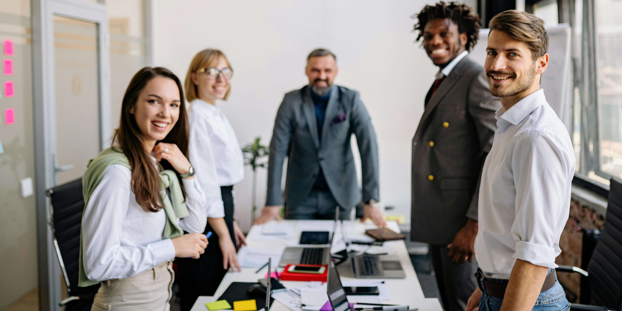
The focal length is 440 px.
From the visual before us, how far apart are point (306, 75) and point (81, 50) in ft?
5.87

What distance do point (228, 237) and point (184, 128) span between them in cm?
61

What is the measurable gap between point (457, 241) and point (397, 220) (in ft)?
7.97

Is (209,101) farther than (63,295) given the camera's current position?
No

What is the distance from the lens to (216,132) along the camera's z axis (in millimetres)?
2334

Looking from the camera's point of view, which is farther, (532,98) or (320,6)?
(320,6)

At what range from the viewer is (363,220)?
108 inches

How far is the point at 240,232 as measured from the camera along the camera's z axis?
258 cm

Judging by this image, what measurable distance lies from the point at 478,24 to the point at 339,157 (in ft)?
3.78

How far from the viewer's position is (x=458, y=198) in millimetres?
2113

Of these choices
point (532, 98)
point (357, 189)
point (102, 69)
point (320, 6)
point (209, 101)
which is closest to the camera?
point (532, 98)

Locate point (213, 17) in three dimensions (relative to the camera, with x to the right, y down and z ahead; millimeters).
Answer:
(-1012, -1426, 4527)

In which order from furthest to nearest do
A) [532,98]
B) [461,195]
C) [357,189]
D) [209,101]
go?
[357,189], [209,101], [461,195], [532,98]

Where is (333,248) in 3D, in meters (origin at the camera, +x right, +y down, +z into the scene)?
(0.12, 0.48, 2.28)

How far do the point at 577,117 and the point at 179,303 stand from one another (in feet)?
9.76

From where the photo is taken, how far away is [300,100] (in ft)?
9.74

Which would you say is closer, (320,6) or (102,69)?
(102,69)

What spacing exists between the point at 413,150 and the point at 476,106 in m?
0.41

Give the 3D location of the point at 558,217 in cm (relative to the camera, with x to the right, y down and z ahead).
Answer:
(68, 17, 120)

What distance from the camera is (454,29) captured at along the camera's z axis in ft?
7.20

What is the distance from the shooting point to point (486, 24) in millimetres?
4066

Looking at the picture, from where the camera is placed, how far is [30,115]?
2.79 meters

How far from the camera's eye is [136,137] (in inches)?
61.6
